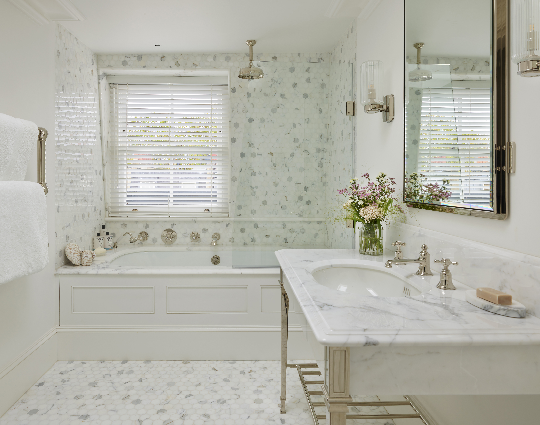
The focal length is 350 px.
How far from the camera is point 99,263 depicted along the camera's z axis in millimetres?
2641

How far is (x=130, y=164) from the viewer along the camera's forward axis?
3.40 metres

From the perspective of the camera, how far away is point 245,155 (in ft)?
7.68

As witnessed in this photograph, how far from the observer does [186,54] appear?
3.24 m

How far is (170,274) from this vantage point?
2389mm

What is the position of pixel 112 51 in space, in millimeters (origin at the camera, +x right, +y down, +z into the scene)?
(-1426, -1449, 3152)

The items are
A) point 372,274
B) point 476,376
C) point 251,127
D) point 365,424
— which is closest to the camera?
point 476,376

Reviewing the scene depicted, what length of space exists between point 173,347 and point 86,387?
0.55 m

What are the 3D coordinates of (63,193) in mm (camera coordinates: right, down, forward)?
(-1527, -137, 2580)

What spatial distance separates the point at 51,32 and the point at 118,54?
87 centimetres

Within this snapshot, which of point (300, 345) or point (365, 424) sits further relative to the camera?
point (300, 345)

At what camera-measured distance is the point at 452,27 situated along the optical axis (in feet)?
4.17

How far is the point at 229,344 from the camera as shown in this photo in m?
2.40

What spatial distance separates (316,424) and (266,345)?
41.6 inches

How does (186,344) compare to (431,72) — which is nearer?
(431,72)

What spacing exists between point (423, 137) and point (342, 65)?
115 cm

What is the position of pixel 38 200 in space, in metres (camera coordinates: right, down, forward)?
(-1.24, -0.06, 1.86)

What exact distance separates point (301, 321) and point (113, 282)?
1.72 m

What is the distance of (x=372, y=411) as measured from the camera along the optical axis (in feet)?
6.08

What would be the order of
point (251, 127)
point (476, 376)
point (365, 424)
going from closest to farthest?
point (476, 376) < point (365, 424) < point (251, 127)

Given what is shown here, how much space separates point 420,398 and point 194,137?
111 inches

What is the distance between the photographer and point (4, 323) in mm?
1908

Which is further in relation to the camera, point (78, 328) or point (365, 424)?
point (78, 328)
